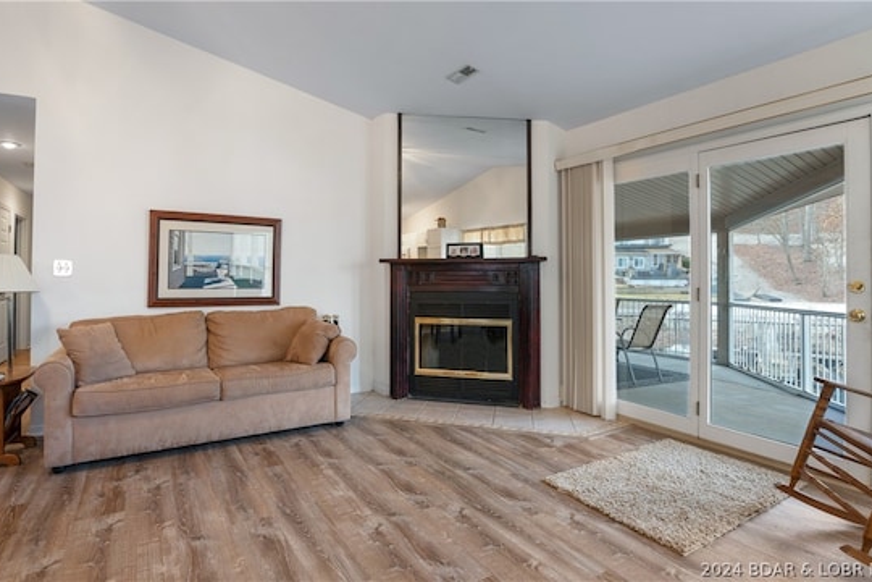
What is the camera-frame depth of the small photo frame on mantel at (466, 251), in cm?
410.2
